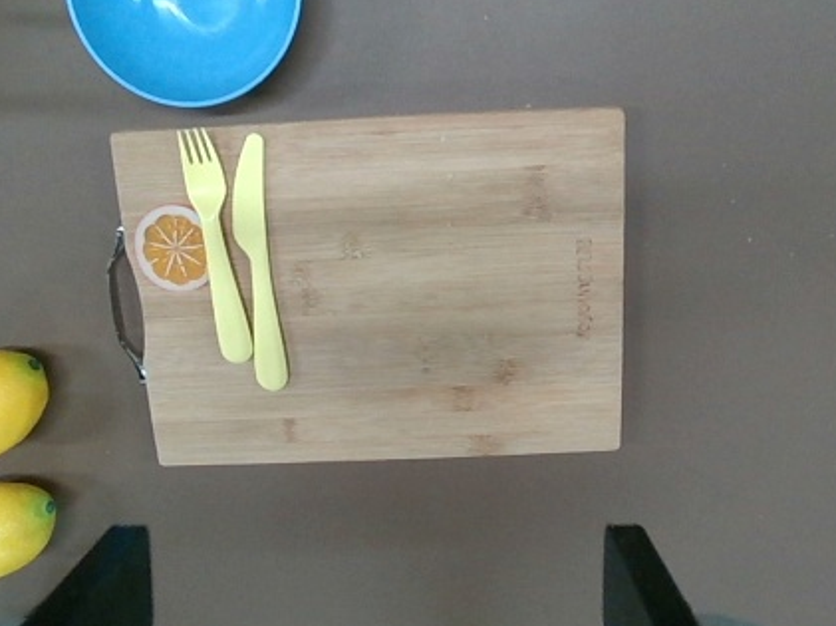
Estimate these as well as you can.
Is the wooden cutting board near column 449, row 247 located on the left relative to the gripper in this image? Nope.
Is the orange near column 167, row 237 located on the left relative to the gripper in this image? Yep.
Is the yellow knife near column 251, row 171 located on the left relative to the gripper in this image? Yep.
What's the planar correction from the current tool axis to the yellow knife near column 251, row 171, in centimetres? left: 10.4; up: 8.4
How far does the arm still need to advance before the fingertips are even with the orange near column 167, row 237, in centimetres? 34.6
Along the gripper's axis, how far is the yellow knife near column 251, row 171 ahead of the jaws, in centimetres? 34.0
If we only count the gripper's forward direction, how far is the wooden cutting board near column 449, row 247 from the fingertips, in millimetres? 347
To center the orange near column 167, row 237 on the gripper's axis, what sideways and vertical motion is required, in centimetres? left: 16.1; up: 4.1
